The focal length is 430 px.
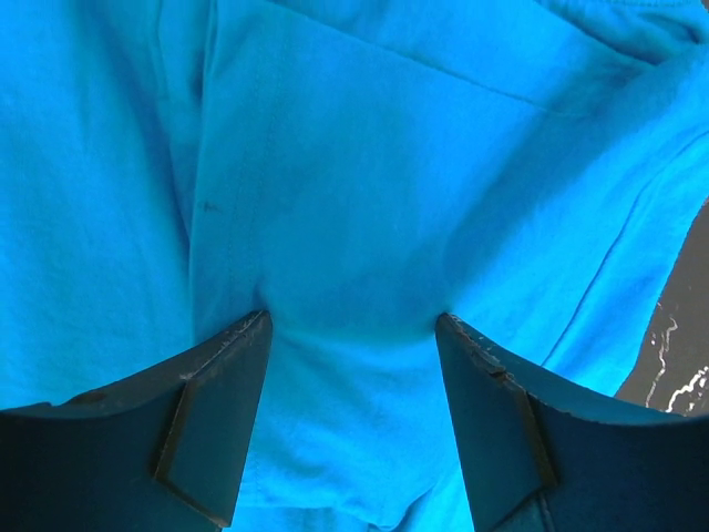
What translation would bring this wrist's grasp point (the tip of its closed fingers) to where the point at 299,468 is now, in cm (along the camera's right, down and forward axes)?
(-1.9, 5.4, 1.0)

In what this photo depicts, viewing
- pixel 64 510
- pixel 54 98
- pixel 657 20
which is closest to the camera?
pixel 64 510

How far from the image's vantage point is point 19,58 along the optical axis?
0.110 m

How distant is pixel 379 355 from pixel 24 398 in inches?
4.48

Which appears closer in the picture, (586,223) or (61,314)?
(61,314)

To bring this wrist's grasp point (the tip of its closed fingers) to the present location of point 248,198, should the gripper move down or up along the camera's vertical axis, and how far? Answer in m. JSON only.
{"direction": "up", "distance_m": 0.040}

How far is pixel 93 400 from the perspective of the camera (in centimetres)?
7.3

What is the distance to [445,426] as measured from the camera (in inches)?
6.69

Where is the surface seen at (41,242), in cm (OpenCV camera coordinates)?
(-9.1, -0.8, 12.4)

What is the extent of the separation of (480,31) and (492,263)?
73 mm

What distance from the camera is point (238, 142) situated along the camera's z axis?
12.4 centimetres

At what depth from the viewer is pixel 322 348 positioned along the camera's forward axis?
147 mm

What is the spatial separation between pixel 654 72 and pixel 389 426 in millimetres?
154

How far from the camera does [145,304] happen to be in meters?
0.134

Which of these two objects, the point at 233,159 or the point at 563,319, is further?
the point at 563,319

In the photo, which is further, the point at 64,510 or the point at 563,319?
the point at 563,319

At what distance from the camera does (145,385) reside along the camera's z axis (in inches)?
3.26

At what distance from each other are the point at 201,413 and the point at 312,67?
96mm

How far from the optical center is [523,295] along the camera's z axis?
0.158 meters

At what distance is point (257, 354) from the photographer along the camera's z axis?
0.136 m

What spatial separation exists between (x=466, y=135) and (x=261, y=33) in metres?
0.069

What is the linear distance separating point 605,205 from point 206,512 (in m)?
0.156

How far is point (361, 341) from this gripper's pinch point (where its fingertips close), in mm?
7

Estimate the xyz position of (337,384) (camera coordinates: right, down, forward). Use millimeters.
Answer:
(-7, 41, 154)

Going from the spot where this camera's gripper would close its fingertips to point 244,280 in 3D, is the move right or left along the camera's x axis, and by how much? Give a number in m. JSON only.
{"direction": "left", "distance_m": 0.033}

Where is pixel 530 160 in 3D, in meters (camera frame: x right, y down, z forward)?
(0.059, -0.037, 0.146)

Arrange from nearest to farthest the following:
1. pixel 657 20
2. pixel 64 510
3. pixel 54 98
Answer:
pixel 64 510 → pixel 54 98 → pixel 657 20
